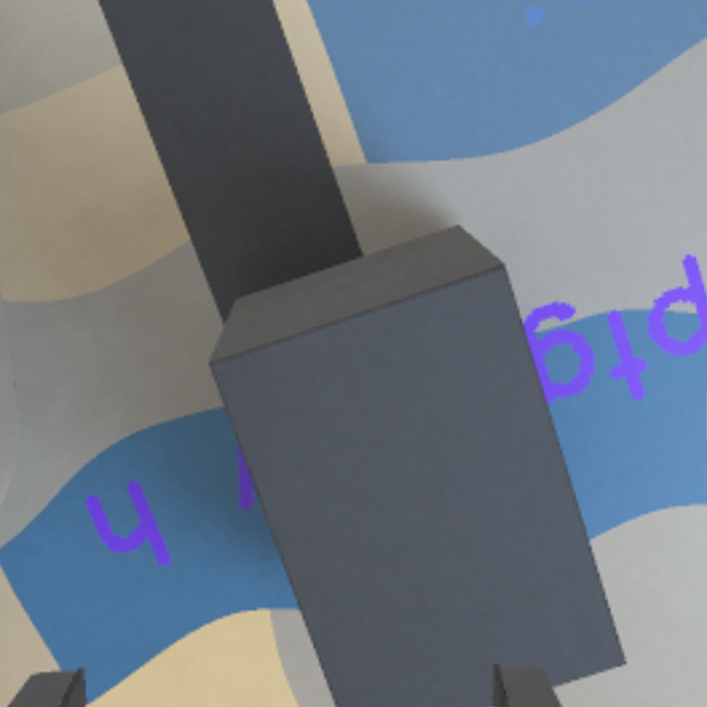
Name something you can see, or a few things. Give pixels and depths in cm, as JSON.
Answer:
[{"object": "block", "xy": [413, 483], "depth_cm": 20.6}]

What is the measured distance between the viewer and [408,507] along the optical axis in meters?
0.21

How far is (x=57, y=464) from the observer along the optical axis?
0.28 m

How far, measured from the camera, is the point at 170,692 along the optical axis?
0.938ft

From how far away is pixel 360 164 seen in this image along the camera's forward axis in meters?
0.27

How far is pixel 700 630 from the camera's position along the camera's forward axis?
0.940 feet

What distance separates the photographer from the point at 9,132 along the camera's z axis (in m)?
0.26

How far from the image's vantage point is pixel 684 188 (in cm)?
26.7
